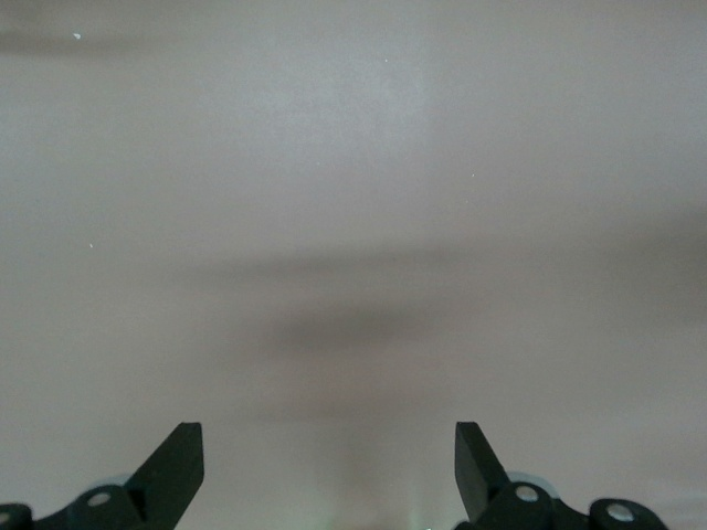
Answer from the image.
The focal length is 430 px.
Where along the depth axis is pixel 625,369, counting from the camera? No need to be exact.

62 cm

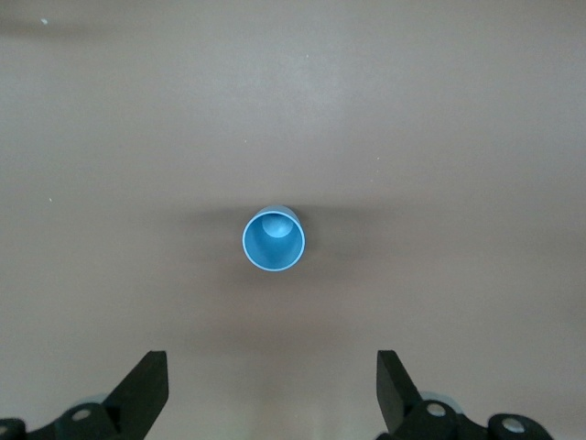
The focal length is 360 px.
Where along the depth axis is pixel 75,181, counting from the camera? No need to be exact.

53 cm

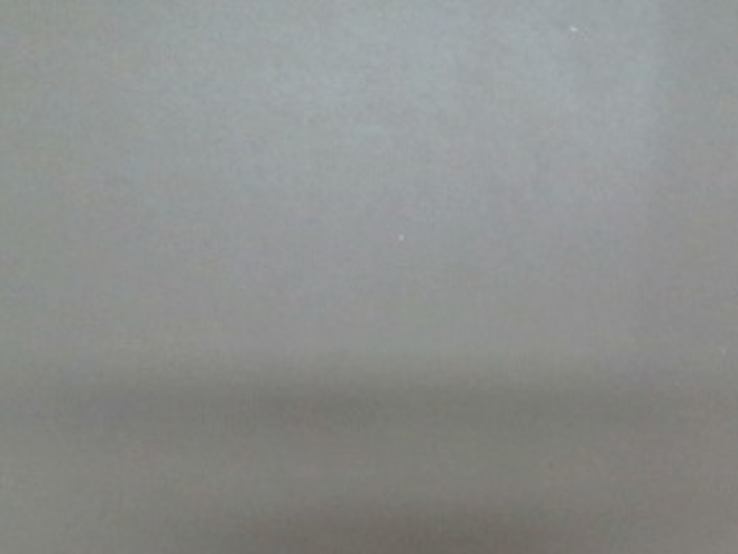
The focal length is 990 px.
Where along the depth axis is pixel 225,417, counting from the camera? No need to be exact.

57 cm

